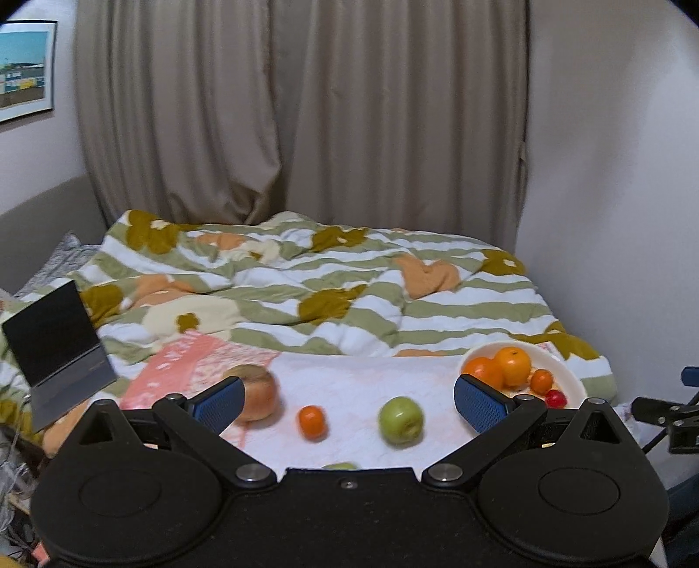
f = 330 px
From the camera's point of view, is point [82, 294] more than 200 centimetres away?
No

point [600, 233] vs point [150, 431], which is further away
Point [600, 233]

depth of point [345, 281]
[centimeters]
Roughly 100.0 centimetres

